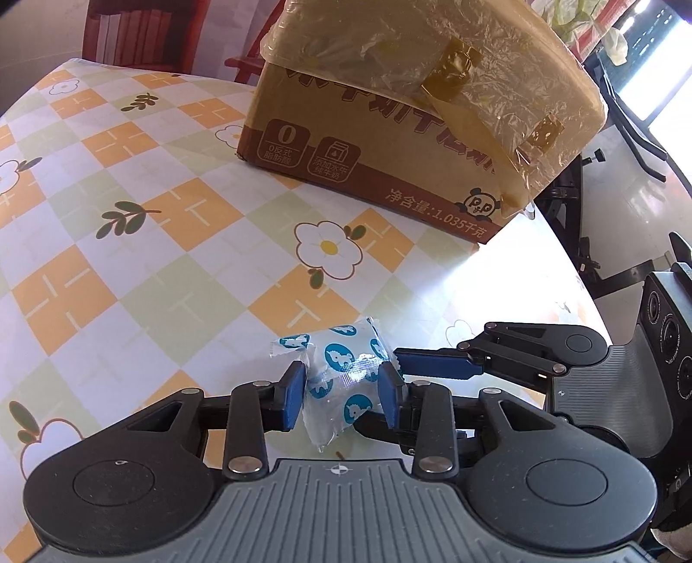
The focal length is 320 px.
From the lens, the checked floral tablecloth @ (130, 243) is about 6.8 in away.
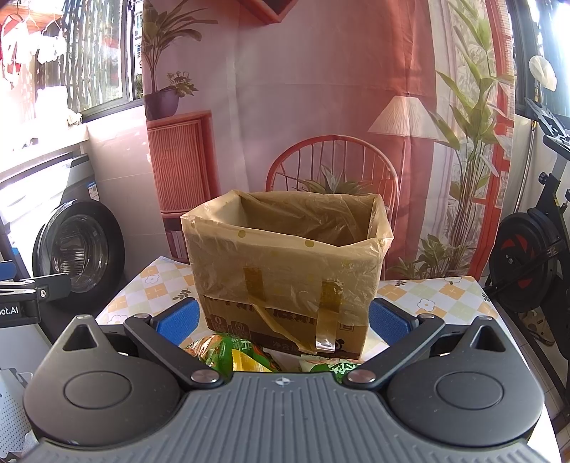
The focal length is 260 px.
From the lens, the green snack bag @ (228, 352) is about 12.7 in away.
